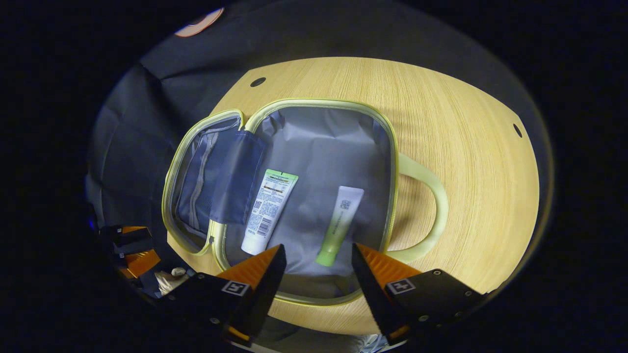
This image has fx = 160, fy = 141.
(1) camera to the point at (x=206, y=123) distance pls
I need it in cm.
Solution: 26.8 cm or so.
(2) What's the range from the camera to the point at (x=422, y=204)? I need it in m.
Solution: It's about 0.202 m away.
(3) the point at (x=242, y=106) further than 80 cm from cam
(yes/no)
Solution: no
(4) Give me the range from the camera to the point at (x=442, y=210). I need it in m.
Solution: About 0.119 m.
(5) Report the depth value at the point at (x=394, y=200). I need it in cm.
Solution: About 13.8 cm from the camera.
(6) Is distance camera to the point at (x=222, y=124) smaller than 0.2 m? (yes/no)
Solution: no
